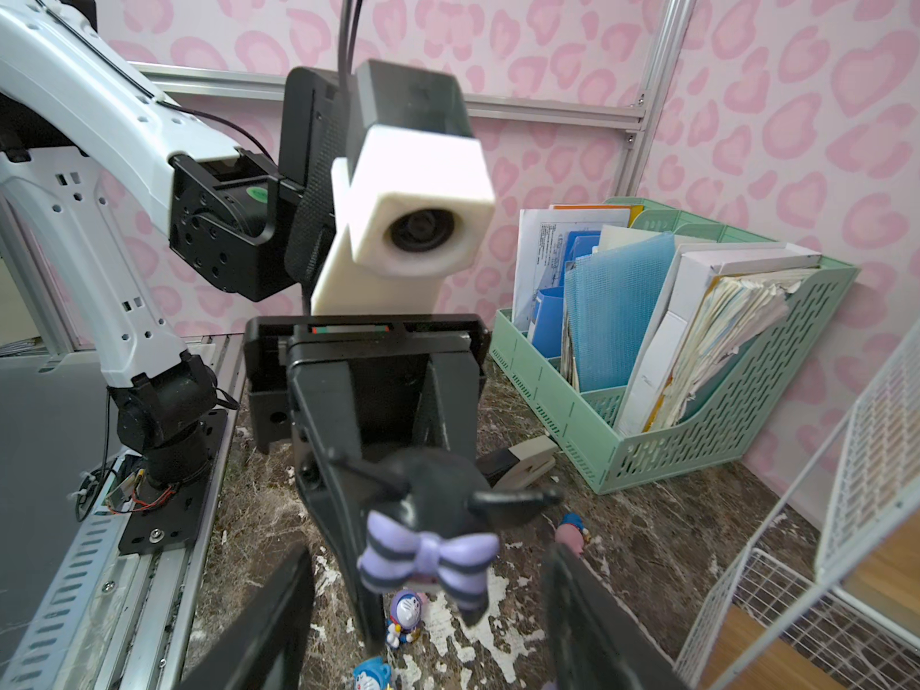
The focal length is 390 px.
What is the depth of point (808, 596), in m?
0.166
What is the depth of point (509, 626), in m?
0.362
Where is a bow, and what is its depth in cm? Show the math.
Pixel: (402, 554)
Edges: (365, 550), (485, 573)
Size in pixels = √((485 - 365)² + (573 - 550)²) = 122 px
Real size ≈ 2.7 cm
Distance = focal length × real size / size in pixels = 390 × 2.7 / 122 = 8.6 cm
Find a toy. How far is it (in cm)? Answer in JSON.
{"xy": [406, 609], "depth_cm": 34.2}
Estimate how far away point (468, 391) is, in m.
0.145
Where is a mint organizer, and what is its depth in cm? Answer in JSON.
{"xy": [617, 463], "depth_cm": 46.8}
